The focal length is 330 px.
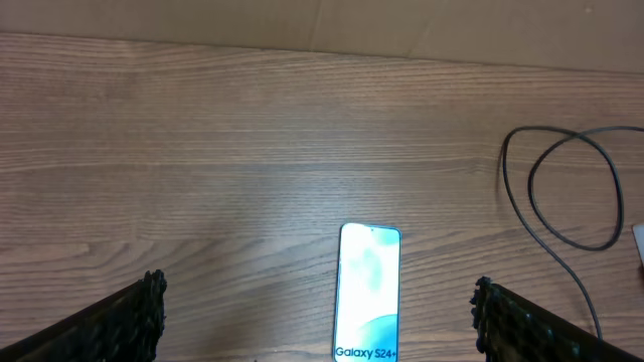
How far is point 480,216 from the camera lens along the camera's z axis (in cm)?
44.5

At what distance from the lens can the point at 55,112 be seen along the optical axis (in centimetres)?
38.1

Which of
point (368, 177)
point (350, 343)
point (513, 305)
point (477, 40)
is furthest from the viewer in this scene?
point (477, 40)

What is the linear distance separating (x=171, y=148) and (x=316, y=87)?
0.203 m

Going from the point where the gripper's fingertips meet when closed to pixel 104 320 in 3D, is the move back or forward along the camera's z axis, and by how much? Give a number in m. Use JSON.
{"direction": "back", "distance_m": 0.024}

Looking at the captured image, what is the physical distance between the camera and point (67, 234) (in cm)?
35.3

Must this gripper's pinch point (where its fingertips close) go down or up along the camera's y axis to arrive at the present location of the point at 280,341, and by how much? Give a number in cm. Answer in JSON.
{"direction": "down", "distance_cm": 14.6}

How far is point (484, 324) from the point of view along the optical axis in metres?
0.093

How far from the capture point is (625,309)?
450mm

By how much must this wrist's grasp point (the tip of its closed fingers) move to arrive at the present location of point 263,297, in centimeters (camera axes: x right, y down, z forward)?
(-6.8, 9.9, 27.7)

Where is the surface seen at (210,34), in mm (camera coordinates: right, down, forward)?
(-145, -189, 419)

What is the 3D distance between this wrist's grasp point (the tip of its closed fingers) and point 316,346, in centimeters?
31.5

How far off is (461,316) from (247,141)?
34.8cm

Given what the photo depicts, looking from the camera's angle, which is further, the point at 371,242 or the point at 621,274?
the point at 621,274

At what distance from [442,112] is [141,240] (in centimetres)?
42.7

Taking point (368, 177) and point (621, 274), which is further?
point (621, 274)

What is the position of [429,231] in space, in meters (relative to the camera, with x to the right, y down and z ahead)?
(0.138, 0.066, 0.426)

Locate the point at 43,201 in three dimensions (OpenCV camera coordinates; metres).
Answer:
(-0.308, 0.022, 0.356)

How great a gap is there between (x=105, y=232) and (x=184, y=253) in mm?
89

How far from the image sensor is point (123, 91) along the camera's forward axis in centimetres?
40.1

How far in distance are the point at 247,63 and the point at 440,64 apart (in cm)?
28.6

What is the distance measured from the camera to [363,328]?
0.376 metres

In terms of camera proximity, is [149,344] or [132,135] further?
[132,135]

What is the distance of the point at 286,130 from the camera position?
16.76 inches

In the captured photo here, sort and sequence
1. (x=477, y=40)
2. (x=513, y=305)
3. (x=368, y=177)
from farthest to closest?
1. (x=477, y=40)
2. (x=368, y=177)
3. (x=513, y=305)

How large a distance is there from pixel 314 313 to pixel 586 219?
41.8cm

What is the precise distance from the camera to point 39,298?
335 millimetres
